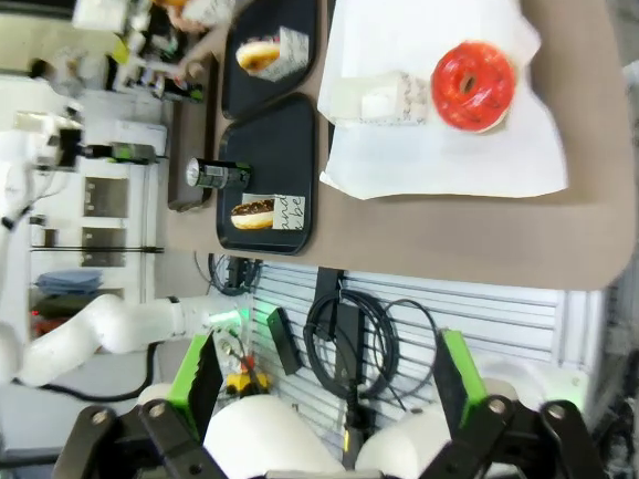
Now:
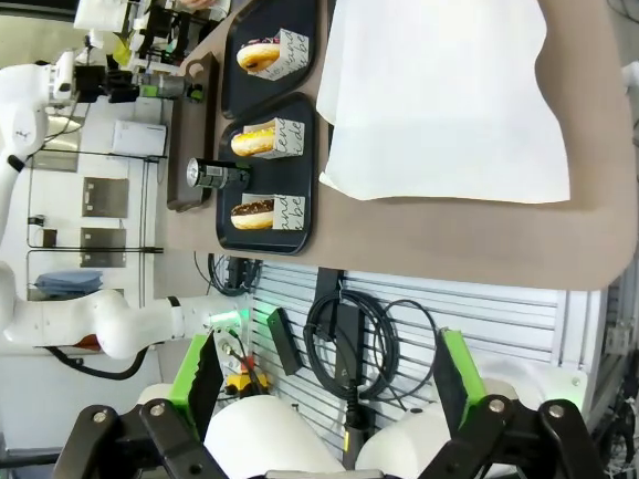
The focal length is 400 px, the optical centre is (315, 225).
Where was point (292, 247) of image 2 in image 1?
[292, 247]
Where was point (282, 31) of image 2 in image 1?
[282, 30]
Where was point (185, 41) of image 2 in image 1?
[184, 40]
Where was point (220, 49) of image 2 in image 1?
[220, 48]
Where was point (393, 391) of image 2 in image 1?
[392, 390]
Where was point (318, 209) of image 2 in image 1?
[318, 209]
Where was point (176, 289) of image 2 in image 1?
[176, 288]
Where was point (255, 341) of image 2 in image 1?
[255, 340]
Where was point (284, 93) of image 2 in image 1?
[284, 93]
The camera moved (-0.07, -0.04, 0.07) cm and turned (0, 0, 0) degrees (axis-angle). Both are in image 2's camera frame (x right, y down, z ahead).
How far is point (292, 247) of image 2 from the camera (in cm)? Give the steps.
In image 1: (292, 247)
Lens distortion: small
With the camera's turn undone = (292, 247) rotated by (0, 0, 0) degrees = (292, 247)
Parallax in x = 292 - 292 = 0 px, too small to triangulate
Estimated depth ≈ 63.8 cm
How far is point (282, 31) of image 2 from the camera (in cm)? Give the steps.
In image 1: (282, 30)
Lens distortion: too large to triangulate
Estimated depth ≈ 59.2 cm
